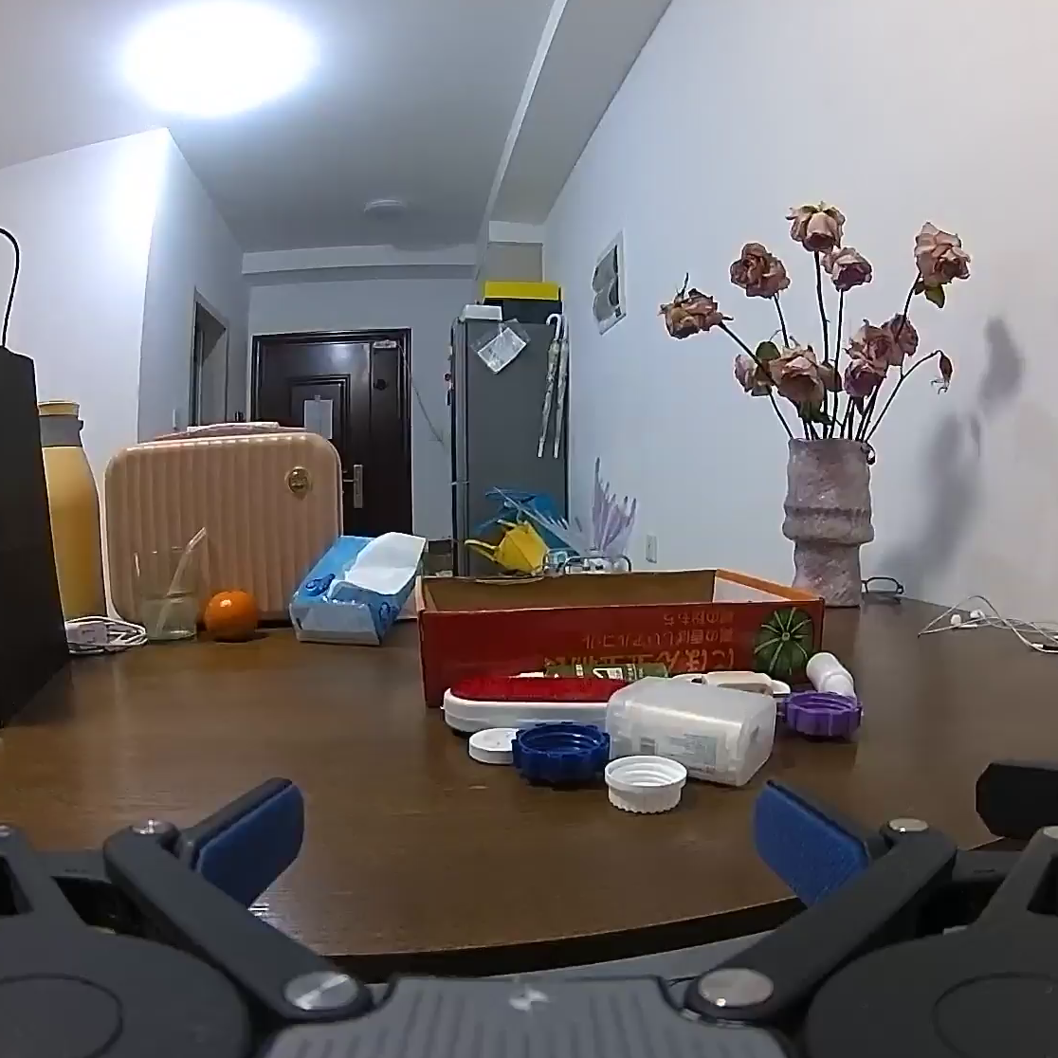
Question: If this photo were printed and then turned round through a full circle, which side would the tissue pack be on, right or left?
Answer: Left

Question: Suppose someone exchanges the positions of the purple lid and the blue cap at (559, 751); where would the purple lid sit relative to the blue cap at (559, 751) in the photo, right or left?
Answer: Left

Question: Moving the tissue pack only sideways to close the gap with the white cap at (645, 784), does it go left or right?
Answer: Right

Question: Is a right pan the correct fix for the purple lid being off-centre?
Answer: Yes

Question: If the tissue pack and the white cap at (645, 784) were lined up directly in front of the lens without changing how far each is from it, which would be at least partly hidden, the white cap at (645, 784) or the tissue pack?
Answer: The tissue pack

